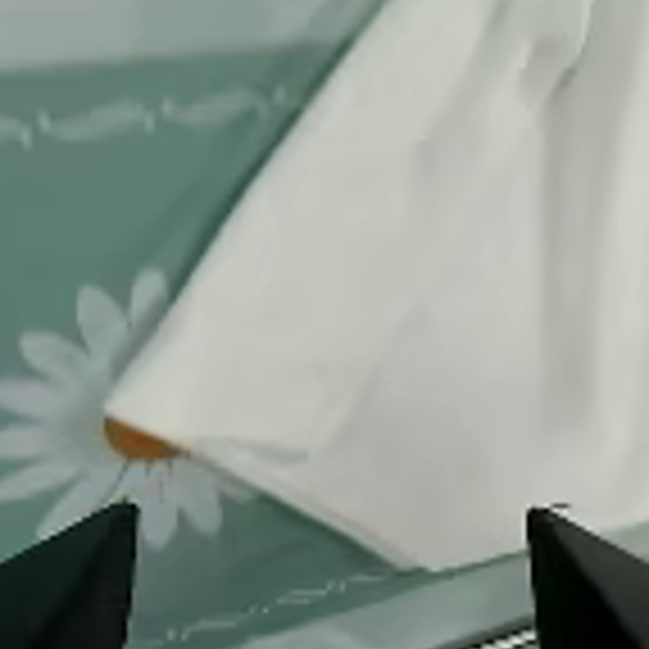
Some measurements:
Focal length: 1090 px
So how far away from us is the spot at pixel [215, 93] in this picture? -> 32.5cm.
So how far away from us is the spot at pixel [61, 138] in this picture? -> 31.0cm.
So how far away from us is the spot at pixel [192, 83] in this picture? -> 32.1cm.
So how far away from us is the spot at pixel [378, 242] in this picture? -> 37.4cm.
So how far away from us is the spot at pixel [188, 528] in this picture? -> 39.8cm.
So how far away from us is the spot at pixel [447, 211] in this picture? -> 38.1cm.
